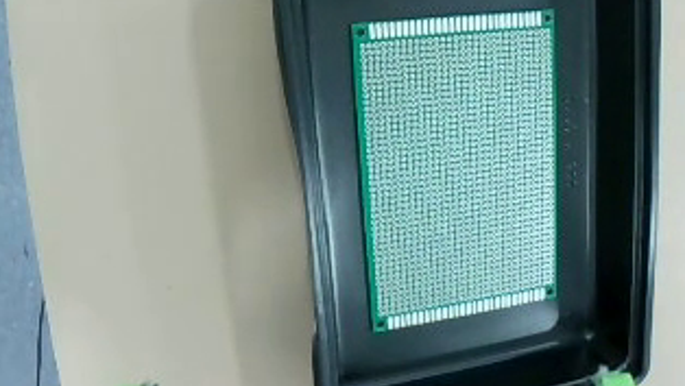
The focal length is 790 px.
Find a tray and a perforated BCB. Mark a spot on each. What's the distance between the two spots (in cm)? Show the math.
Tray: pixel (622, 145), depth ~ 29.0 cm
Perforated BCB: pixel (461, 171), depth ~ 29.6 cm
Gap in the image plane ~ 6.3 cm
Depth gap = 29.6 - 29.0 = 0.6 cm
Straight-line distance = sqrt(gap in the image plane**2 + depth gap**2) = sqrt(6.3**2 + 0.6**2) = 6.3 cm
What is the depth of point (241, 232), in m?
0.28
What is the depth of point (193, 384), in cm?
28.9
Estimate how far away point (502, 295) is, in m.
0.31
